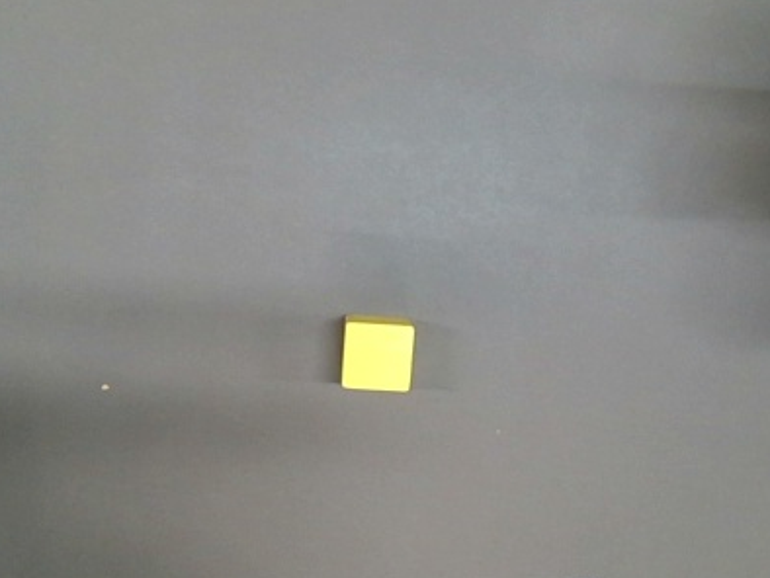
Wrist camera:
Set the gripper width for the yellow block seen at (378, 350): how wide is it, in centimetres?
5.0 centimetres.

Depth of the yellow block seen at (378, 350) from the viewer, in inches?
21.7 inches.

